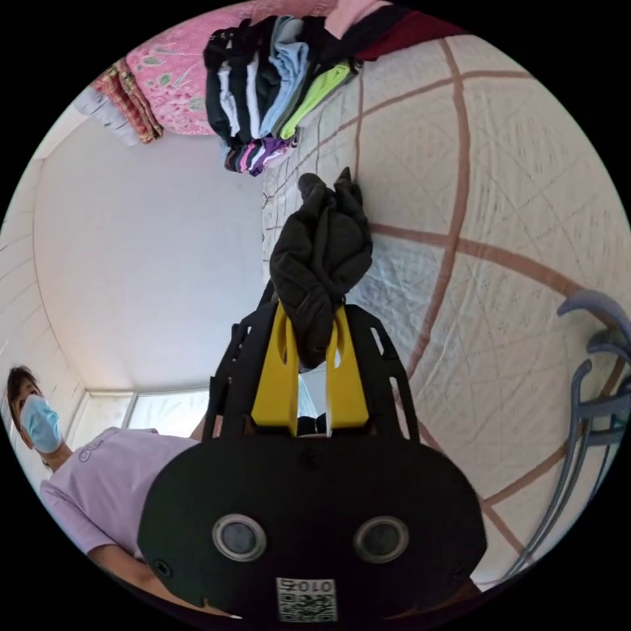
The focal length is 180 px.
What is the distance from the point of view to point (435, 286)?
17.6 centimetres

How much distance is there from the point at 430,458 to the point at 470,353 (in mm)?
155

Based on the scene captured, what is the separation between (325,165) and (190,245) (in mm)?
1096

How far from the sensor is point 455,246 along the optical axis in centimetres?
14.1

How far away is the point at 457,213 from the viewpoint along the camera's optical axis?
12.9cm

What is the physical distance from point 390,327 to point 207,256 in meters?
1.275

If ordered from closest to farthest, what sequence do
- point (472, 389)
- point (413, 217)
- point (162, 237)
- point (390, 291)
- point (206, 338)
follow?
point (472, 389), point (413, 217), point (390, 291), point (162, 237), point (206, 338)

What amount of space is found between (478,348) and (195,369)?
1906mm

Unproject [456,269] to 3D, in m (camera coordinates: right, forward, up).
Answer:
(0.140, 0.147, 0.053)

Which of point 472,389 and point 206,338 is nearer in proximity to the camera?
point 472,389

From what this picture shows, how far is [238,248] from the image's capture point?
1.141 metres

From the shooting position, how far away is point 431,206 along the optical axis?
0.507ft

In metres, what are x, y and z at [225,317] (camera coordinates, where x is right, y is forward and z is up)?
(-0.716, 1.339, 0.041)

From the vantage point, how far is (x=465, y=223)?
125mm

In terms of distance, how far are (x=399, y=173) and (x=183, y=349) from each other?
175.9 centimetres

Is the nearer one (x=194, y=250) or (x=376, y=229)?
(x=376, y=229)

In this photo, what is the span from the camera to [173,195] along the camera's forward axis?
2.597 feet

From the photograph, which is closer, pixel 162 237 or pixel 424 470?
pixel 424 470

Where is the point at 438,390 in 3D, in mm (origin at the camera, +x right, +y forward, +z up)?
(146, 181, -81)

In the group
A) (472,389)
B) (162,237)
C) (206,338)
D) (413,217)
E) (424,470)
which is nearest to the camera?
(424,470)

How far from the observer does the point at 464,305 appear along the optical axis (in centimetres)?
14.6

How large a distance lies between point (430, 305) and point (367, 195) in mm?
202

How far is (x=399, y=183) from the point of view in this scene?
18.5 centimetres
